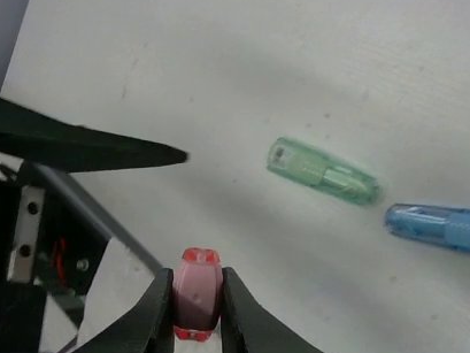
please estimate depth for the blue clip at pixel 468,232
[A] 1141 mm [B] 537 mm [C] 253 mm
C
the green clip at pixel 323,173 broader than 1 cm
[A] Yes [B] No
A
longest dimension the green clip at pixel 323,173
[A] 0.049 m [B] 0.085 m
B
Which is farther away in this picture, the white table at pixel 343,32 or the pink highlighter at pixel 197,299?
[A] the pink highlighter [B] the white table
B
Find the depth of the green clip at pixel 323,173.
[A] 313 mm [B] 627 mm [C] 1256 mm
A
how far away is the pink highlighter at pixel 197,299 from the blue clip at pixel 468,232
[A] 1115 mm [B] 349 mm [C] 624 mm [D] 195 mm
D
